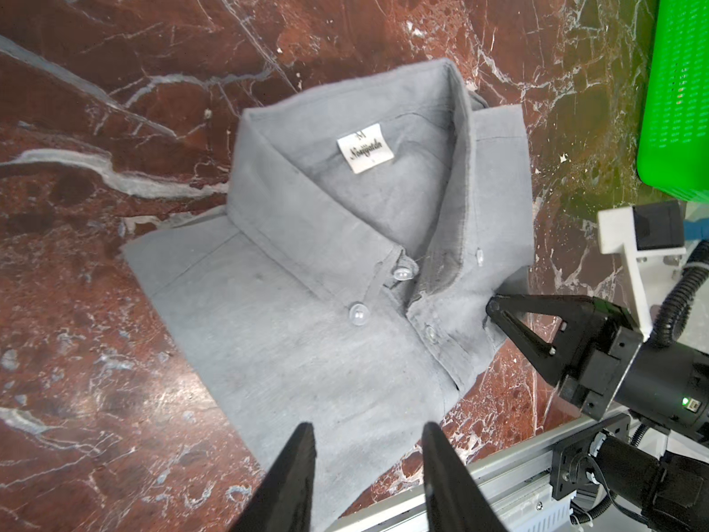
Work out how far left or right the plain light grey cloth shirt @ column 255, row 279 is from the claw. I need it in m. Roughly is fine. 0.07 m left.
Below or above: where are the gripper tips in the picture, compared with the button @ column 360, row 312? Below.
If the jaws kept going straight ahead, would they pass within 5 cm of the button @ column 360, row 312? Yes.
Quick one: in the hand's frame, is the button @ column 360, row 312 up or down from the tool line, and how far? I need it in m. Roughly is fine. 0.03 m down.
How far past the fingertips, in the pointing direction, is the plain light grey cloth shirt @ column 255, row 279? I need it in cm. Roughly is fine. 10 cm.
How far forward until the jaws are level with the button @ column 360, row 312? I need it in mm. 111 mm.
